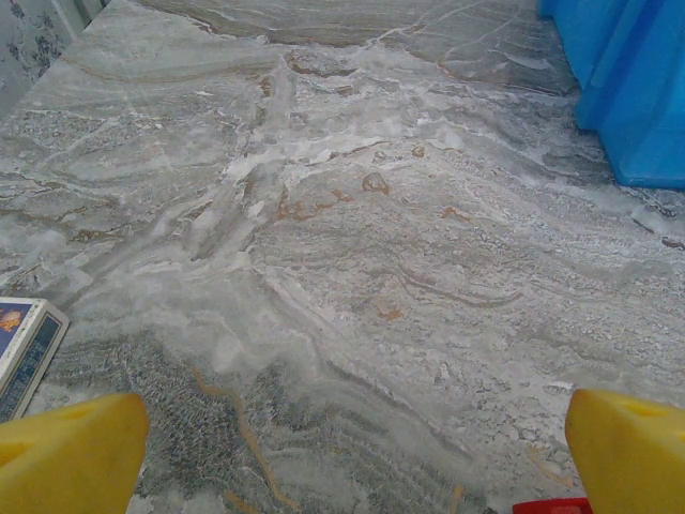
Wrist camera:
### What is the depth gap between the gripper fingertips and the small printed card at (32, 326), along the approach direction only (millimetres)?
57 mm

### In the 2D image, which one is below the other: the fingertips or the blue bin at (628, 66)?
the fingertips

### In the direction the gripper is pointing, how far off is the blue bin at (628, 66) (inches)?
5.4 in

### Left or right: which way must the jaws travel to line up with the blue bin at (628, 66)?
right

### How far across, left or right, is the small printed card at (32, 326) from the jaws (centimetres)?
left by 11.8 cm

